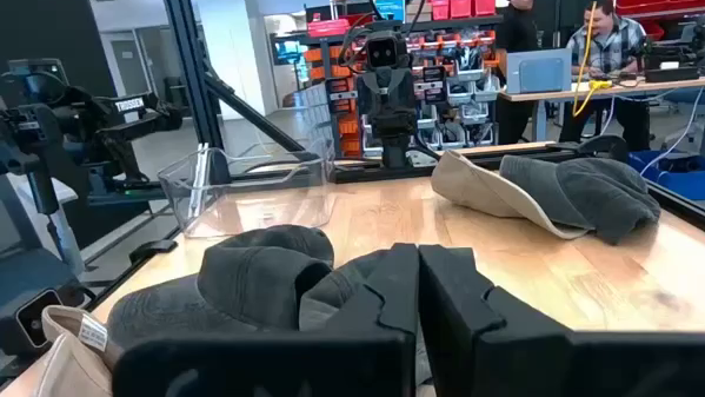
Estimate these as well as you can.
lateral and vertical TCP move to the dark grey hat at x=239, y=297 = 12.4 centimeters to the left; 13.6 centimeters down
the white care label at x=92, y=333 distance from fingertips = 33.1 centimeters
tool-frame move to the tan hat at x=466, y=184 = 11.4 centimeters to the right; 12.7 centimeters down; 40.9 centimeters forward
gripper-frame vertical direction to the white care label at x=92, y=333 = down
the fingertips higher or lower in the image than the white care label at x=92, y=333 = higher
